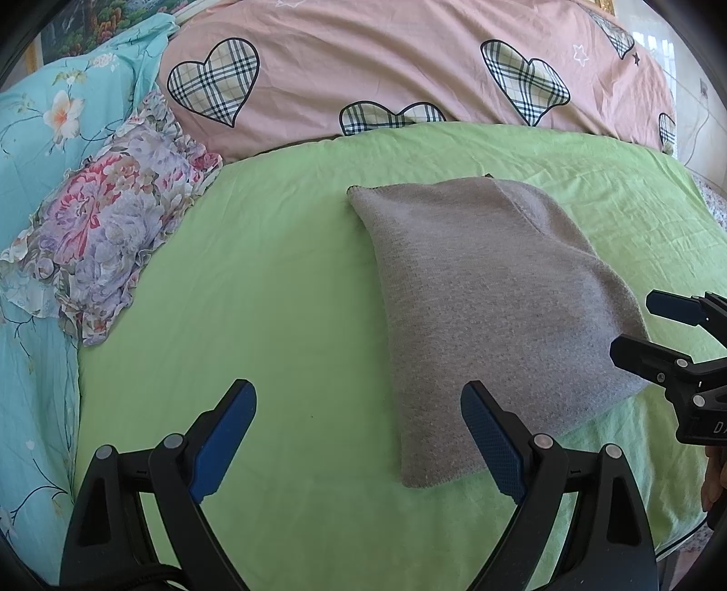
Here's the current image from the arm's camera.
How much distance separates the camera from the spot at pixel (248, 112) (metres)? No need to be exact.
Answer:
0.41 m.
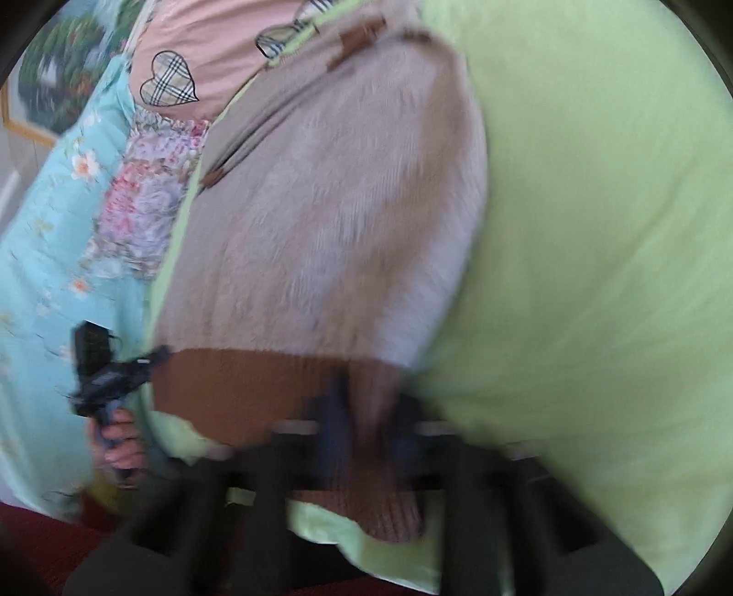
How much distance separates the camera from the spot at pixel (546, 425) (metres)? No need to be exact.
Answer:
0.07 m.
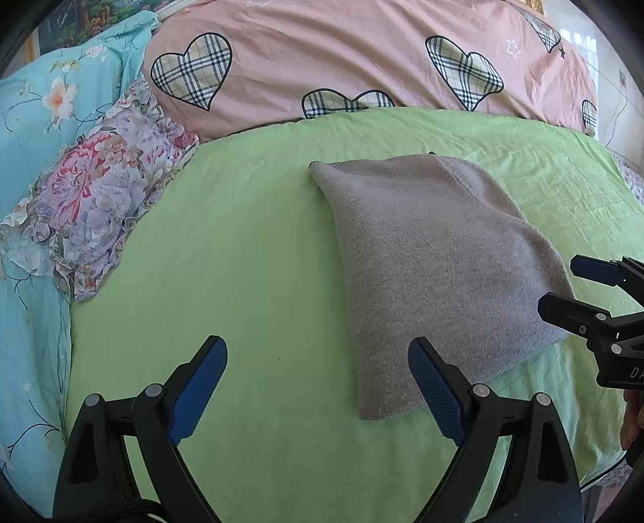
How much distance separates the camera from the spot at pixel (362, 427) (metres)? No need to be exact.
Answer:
0.16 m.
